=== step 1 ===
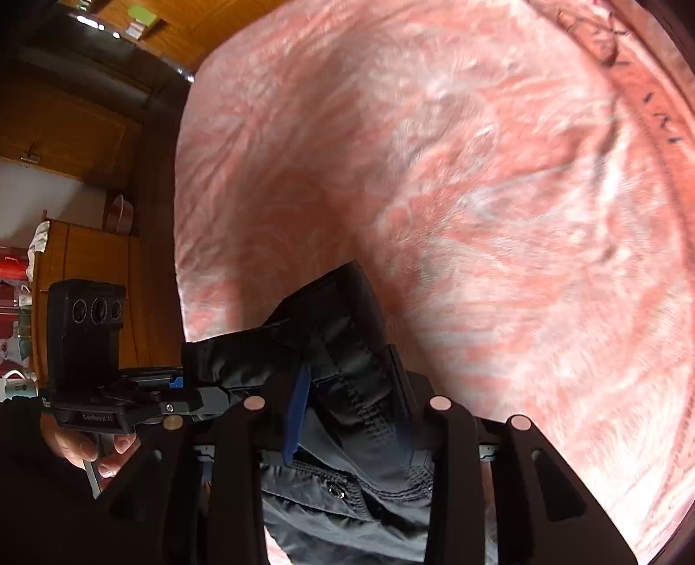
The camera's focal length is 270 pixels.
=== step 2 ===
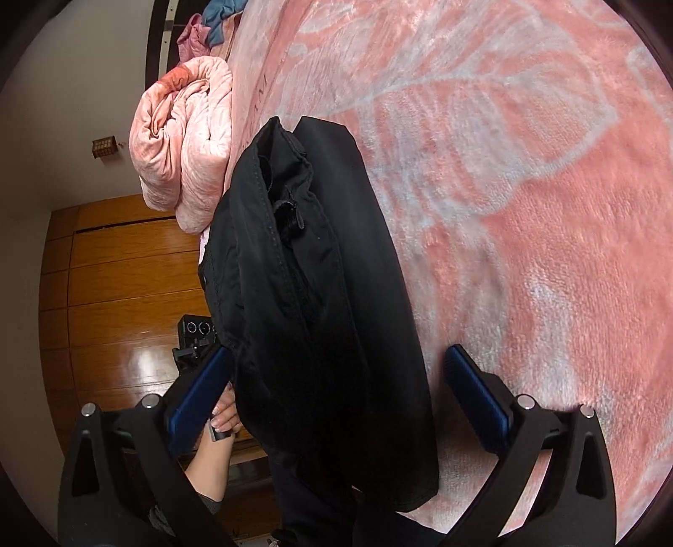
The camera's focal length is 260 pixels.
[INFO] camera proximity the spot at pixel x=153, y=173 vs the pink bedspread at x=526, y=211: the pink bedspread at x=526, y=211
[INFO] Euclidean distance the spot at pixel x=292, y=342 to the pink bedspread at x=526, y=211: 11.2 cm
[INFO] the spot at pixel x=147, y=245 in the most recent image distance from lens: 197.7 cm
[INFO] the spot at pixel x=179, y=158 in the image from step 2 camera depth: 65.9 cm
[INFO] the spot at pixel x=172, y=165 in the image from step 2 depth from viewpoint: 65.0 cm
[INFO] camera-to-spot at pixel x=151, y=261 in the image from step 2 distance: 195.6 cm
